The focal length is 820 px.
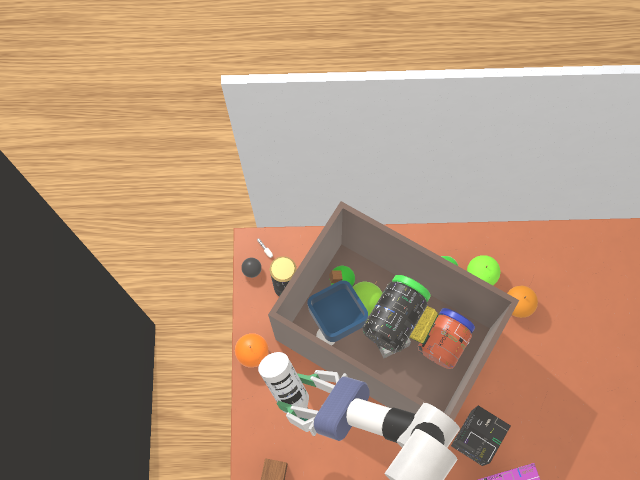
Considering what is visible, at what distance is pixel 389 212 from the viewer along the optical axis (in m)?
2.448

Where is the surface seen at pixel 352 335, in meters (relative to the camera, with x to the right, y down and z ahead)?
(0.067, 0.198, 1.708)

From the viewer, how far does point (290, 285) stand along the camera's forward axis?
1520 mm

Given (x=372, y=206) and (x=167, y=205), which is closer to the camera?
(x=372, y=206)

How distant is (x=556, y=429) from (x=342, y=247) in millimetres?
572

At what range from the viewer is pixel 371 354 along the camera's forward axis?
169.5 centimetres

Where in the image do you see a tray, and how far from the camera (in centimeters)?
[337,311], 165.4 centimeters

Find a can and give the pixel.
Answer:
(281, 273)

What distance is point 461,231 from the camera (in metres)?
1.783

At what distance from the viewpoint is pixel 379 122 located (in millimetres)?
1894

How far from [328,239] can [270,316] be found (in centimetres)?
20.2

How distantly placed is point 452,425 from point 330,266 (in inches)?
21.87

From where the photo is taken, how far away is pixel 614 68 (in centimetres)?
171.3

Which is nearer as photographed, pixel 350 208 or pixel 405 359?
pixel 350 208

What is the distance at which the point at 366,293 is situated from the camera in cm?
166.2

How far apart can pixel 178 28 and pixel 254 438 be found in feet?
6.150

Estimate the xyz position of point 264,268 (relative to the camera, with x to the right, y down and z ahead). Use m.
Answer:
(-0.119, 0.061, 1.761)

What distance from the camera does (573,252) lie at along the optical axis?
1.764 m

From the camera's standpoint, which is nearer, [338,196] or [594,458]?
[594,458]
